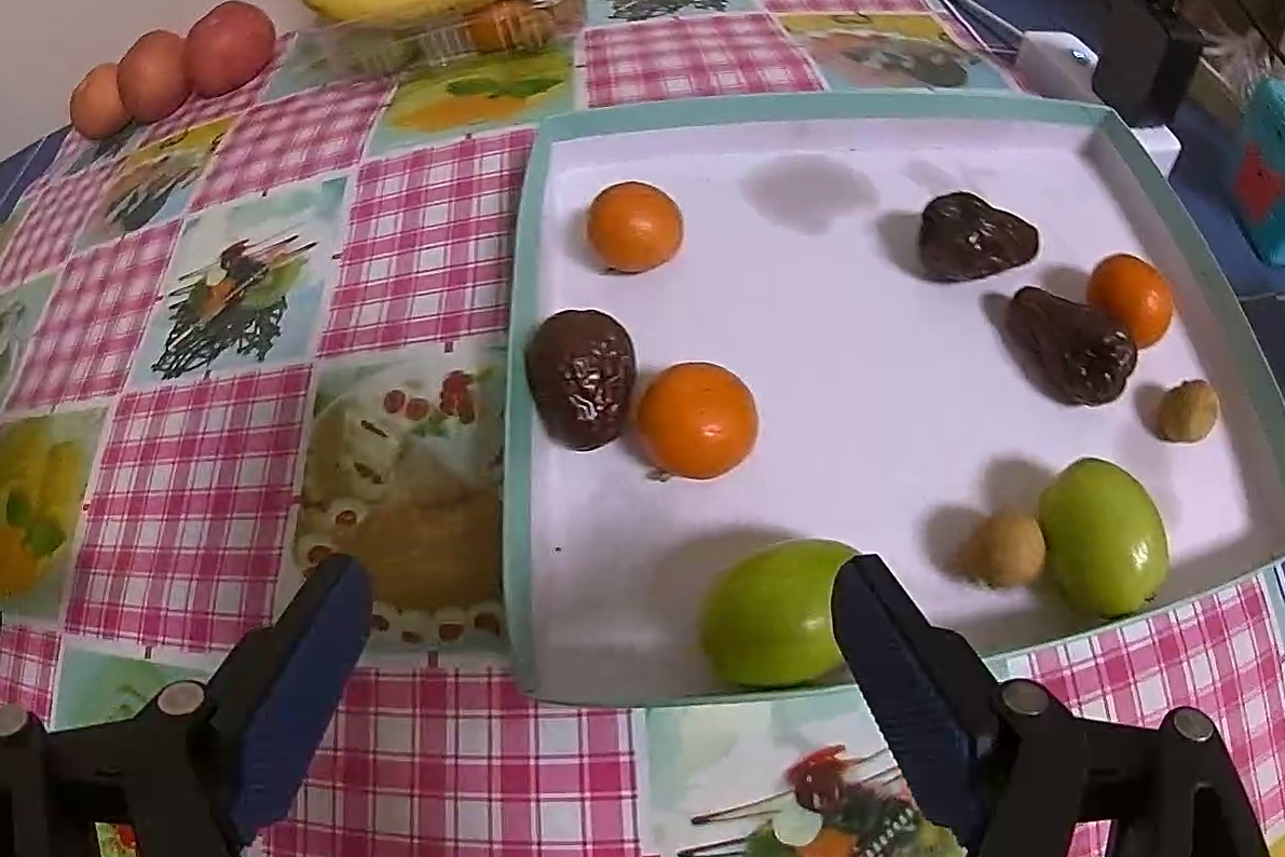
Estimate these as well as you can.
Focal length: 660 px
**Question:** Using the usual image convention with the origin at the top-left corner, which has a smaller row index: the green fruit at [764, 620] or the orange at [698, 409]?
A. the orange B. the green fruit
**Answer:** A. the orange

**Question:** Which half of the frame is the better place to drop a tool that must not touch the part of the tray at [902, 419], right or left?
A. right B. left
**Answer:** B. left

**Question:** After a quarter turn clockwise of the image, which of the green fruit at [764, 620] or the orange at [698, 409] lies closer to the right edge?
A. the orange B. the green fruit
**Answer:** A. the orange

